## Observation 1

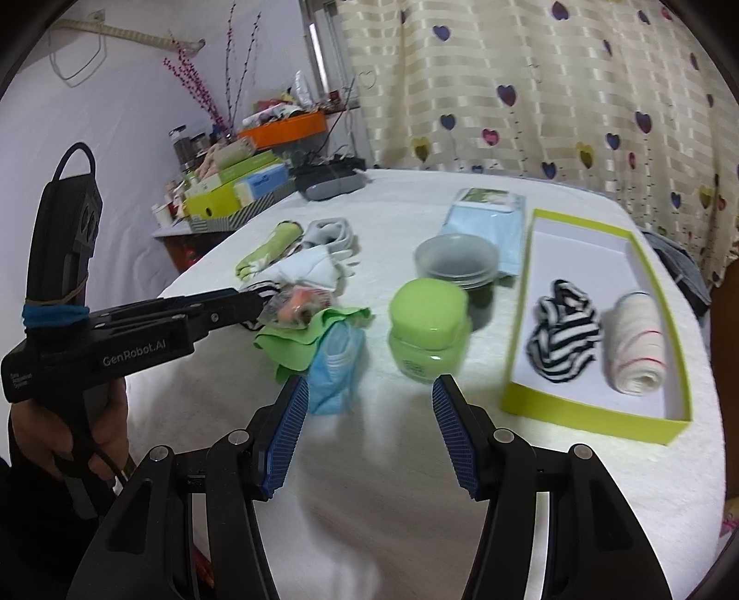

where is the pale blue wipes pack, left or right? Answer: right
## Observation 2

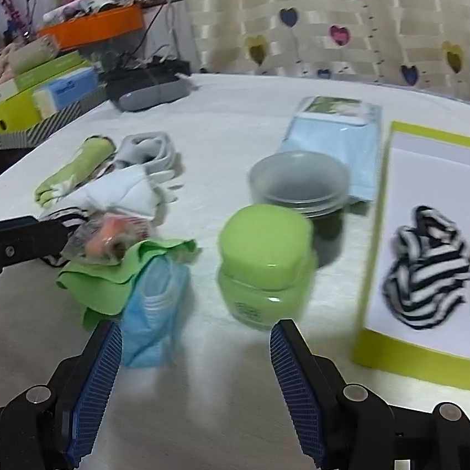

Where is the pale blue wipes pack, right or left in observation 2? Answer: right
